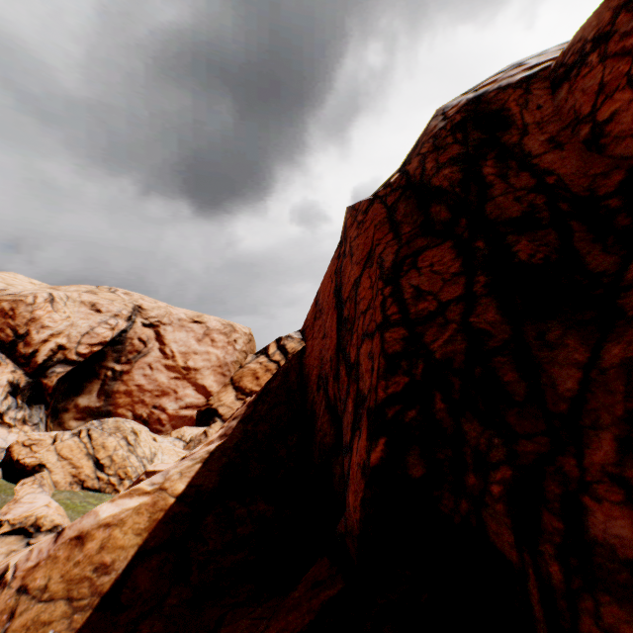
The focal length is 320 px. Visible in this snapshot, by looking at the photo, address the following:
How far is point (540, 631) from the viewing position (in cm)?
328

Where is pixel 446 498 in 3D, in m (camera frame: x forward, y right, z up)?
(4.71, 1.94, -2.72)

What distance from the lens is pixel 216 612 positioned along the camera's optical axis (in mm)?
6875

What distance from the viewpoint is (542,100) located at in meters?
6.98

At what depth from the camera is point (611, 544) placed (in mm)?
3004

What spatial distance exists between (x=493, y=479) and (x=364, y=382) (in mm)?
2952

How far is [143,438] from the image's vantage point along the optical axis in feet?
85.2

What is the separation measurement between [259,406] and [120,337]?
103ft

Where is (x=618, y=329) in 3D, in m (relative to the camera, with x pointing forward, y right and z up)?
(4.26, 4.06, -0.18)

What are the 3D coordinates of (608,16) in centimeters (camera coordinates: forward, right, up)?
(560, 517, 531)

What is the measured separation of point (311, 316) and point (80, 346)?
30266 mm

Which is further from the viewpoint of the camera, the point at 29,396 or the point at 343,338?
the point at 29,396

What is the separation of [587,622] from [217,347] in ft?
136

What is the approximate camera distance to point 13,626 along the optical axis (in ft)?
23.7

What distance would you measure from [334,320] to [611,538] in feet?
25.9

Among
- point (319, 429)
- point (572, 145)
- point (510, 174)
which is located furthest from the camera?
point (319, 429)

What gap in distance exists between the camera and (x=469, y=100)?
338 inches

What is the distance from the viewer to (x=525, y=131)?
6.90 meters

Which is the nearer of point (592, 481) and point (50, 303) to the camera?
point (592, 481)

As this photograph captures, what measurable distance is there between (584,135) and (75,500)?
1091 inches

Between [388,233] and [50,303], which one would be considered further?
[50,303]

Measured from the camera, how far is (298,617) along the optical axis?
4980 millimetres

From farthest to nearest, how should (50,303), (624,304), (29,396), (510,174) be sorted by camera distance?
(50,303) > (29,396) > (510,174) > (624,304)
